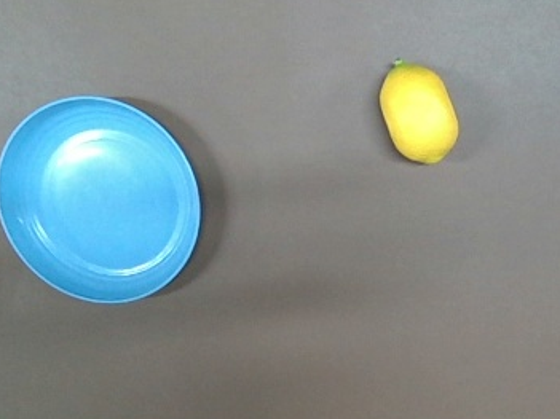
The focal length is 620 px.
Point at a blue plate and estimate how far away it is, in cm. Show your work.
Pixel: (96, 185)
Opposite edges: (98, 97), (98, 301)
Apparent size = 301 - 97 = 204 px
True size ≈ 19.5 cm
Distance from the camera = focal length × true size / apparent size = 620 × 19.5 / 204 = 59.3 cm
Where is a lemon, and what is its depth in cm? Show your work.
Pixel: (418, 113)
Opposite edges: (399, 59), (436, 161)
Apparent size = √((436 - 399)² + (161 - 59)²) = 109 px
True size ≈ 9.3 cm
Distance from the camera = focal length × true size / apparent size = 620 × 9.3 / 109 = 52.9 cm
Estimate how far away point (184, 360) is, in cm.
64.0
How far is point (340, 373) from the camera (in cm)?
63.1
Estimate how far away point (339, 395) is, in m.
0.638
